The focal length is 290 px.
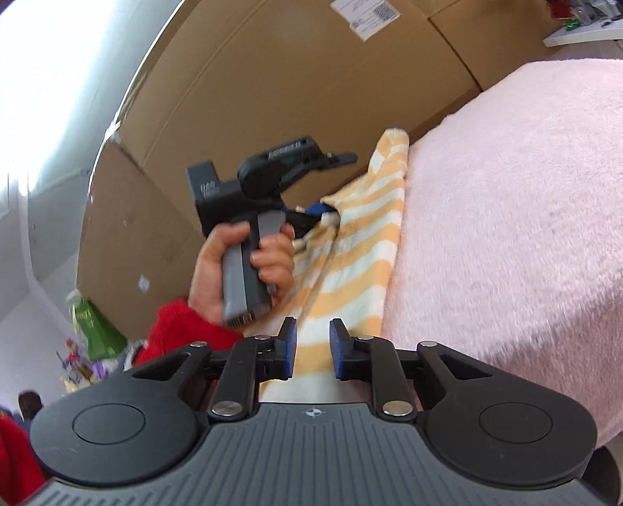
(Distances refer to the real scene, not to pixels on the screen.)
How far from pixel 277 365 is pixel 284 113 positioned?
0.452 metres

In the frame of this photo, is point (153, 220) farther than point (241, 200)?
Yes

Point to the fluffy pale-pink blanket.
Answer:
(506, 218)

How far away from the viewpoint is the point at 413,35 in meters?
0.336

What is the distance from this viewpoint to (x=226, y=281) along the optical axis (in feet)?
0.773

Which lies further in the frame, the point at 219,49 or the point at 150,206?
the point at 150,206

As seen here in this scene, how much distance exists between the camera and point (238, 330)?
240mm

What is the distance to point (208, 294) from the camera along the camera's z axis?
0.237 meters

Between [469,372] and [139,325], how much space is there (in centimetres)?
105.8

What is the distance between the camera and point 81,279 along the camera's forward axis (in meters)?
0.825

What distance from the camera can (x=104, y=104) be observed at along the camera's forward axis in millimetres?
1220

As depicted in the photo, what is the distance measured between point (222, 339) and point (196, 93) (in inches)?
17.79

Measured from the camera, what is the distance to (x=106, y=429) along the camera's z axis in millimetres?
40

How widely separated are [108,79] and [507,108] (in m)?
1.872

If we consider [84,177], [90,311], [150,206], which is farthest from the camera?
[84,177]

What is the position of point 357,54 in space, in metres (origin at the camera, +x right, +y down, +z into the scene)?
(0.063, -0.323, 0.370)

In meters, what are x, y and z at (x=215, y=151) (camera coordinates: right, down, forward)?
(-0.193, -0.201, 0.495)

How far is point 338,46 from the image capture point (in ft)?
1.200
